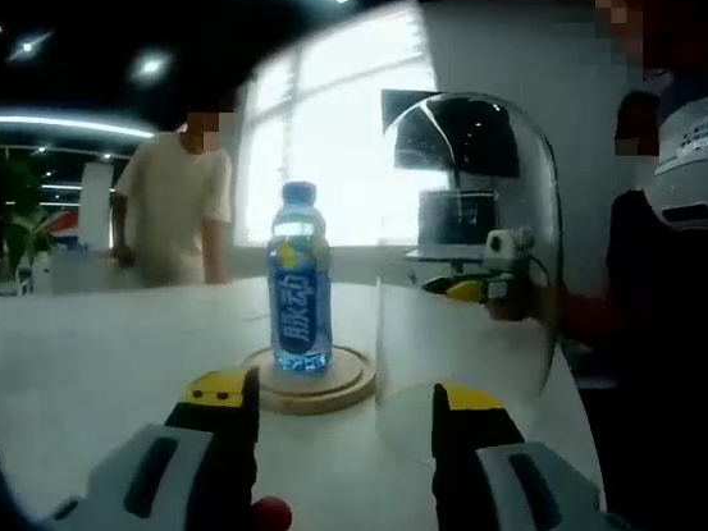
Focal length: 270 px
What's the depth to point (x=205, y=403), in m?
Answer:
0.074
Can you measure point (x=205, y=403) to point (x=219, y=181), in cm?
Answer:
120.3
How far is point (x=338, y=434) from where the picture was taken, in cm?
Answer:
20.0
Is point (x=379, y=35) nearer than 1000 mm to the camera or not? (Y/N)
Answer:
N
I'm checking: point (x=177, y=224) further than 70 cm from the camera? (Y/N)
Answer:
Y
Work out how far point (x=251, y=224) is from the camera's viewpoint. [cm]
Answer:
223.4
